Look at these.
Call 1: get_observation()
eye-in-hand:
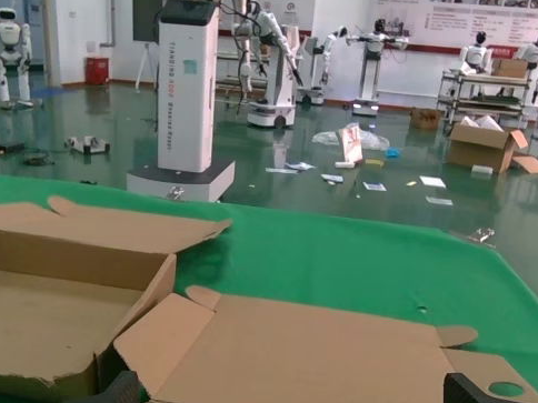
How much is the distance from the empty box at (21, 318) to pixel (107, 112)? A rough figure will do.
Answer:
5.8 m
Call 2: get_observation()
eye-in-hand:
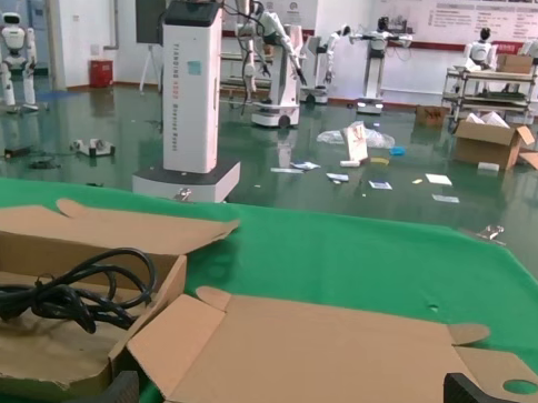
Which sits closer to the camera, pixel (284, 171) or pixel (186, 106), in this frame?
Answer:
Pixel (186, 106)
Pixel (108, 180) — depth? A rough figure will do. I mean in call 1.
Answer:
3.4 m
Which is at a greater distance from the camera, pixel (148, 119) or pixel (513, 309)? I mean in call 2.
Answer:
Pixel (148, 119)
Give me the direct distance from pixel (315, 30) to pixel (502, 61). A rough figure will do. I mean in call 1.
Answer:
2.6 m
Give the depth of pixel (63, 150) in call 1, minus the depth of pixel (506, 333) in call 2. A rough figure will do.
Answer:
3.5 m
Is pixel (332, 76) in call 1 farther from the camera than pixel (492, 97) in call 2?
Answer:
Yes
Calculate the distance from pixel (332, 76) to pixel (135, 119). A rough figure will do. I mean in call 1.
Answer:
3.0 m
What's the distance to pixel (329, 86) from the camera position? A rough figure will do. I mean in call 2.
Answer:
6.7 m
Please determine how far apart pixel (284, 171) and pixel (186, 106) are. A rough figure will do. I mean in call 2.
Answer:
1.5 m
